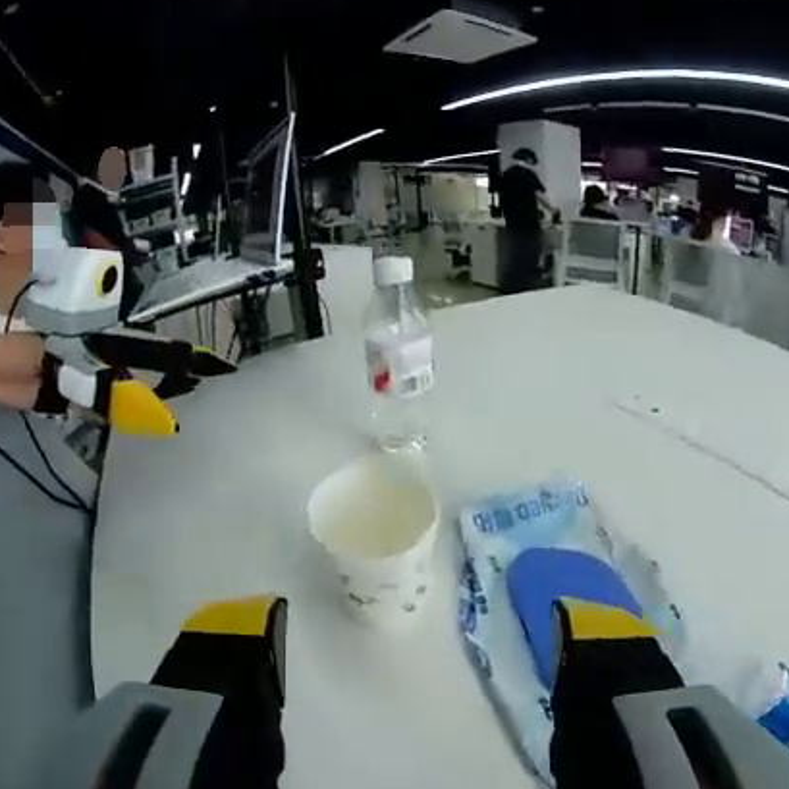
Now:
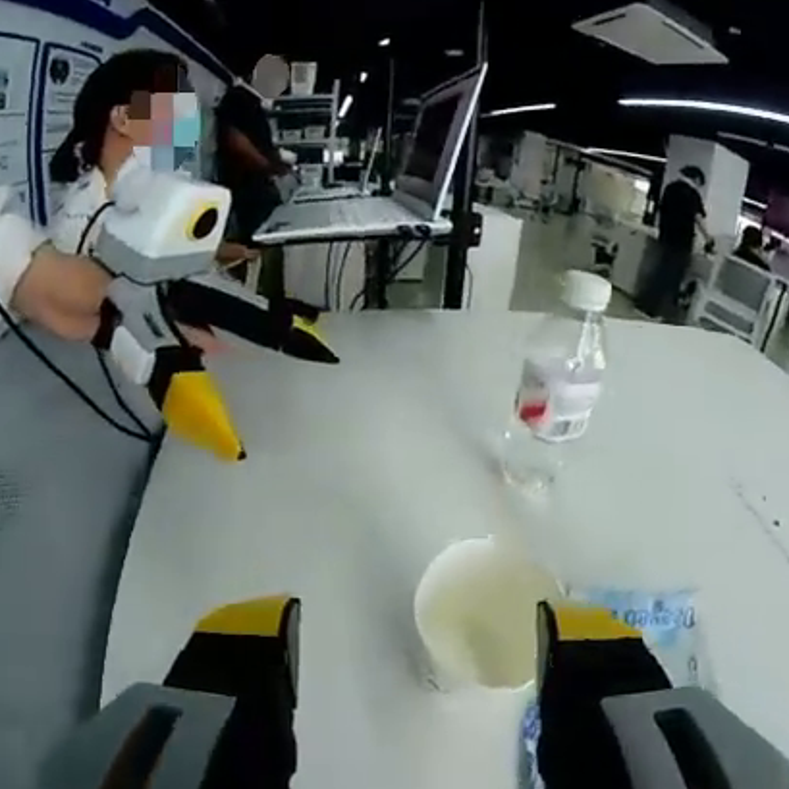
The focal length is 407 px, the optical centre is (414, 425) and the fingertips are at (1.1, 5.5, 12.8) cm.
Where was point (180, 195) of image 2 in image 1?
[87, 259]
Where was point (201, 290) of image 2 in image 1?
[114, 338]
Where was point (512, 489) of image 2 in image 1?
[393, 454]
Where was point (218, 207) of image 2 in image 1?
[117, 265]
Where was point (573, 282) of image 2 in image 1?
[383, 266]
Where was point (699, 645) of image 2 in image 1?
[601, 517]
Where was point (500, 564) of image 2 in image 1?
[380, 494]
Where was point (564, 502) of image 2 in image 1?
[441, 449]
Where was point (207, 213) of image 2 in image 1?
[109, 270]
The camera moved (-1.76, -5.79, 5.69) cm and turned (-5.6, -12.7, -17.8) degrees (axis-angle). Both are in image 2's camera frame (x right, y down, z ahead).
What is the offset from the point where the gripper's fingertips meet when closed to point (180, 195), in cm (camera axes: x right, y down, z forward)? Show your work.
In image 1: (87, 259)
Lens distortion: too large to triangulate
Depth ≈ 17.1 cm
Right of the camera ≈ -13.0 cm
Down from the camera ≈ -12.7 cm
From the fingertips = (right, down, depth) − fingertips = (-13.0, -12.7, 17.1) − (1.1, 5.5, 12.8) = (-14.1, -18.2, 4.3) cm
Would closing now pinch that exact spot? no
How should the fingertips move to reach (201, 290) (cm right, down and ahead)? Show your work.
In image 1: (114, 338)
Lens distortion: too large to triangulate
Depth ≈ 24.5 cm
Right of the camera ≈ -14.9 cm
Down from the camera ≈ -9.4 cm
From the fingertips = (right, down, depth) − fingertips = (-14.9, -9.4, 24.5) − (1.1, 5.5, 12.8) = (-16.0, -14.9, 11.7) cm
Would closing now pinch that exact spot? no
